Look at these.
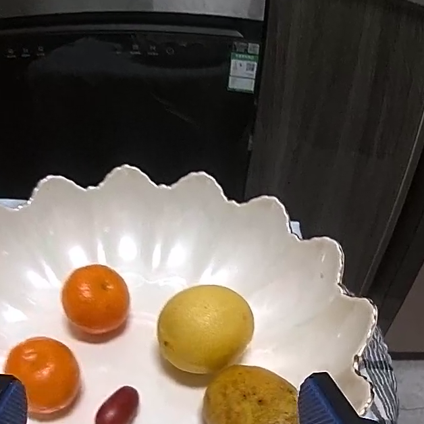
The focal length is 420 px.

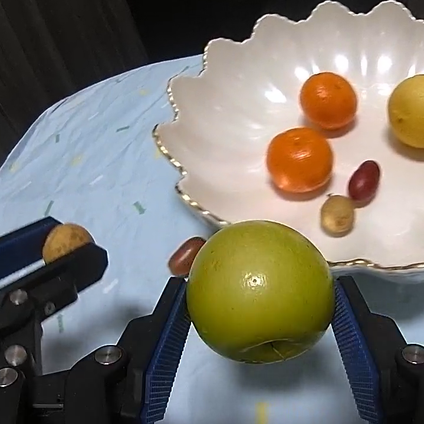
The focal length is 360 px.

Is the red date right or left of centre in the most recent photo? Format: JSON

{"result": "right"}

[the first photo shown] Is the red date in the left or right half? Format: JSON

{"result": "left"}

